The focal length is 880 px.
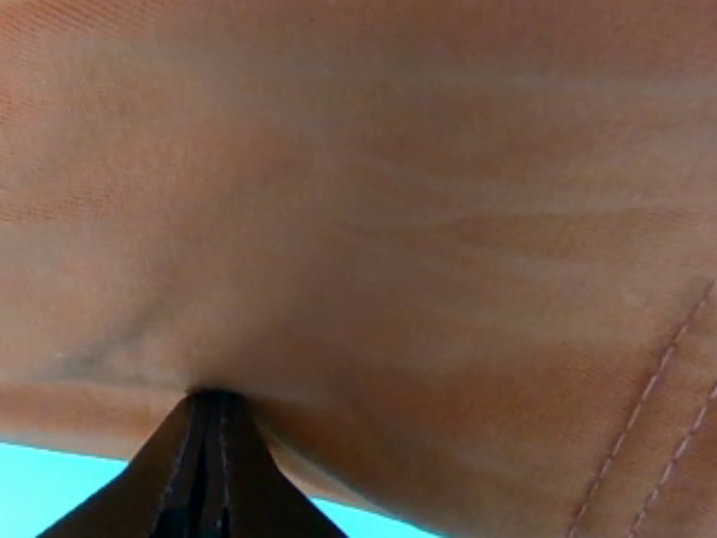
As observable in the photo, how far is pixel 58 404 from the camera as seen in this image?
149mm

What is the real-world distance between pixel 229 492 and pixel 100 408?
0.059 m

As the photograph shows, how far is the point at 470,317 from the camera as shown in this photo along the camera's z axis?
111 mm

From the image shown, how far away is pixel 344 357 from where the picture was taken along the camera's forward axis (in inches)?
4.80

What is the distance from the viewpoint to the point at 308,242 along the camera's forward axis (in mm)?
111

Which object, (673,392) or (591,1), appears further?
(673,392)

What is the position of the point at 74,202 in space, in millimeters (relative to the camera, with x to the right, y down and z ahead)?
(-36, -8, 108)

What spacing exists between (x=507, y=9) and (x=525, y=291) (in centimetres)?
3.4

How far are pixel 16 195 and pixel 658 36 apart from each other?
0.247ft

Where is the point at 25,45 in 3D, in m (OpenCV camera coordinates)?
(-0.036, -0.024, 0.091)

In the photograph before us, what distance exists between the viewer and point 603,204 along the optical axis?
10.0 centimetres

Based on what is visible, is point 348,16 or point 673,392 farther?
point 673,392

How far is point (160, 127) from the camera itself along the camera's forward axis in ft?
0.327

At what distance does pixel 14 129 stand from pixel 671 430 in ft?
0.282

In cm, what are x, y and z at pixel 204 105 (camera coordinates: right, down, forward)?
(-1.7, -1.8, 9.7)

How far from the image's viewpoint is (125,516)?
0.289 ft

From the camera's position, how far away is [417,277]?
11.0 centimetres

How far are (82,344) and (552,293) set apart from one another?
7.1 cm

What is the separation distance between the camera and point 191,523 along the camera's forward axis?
0.104m

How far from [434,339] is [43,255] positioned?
0.178 ft
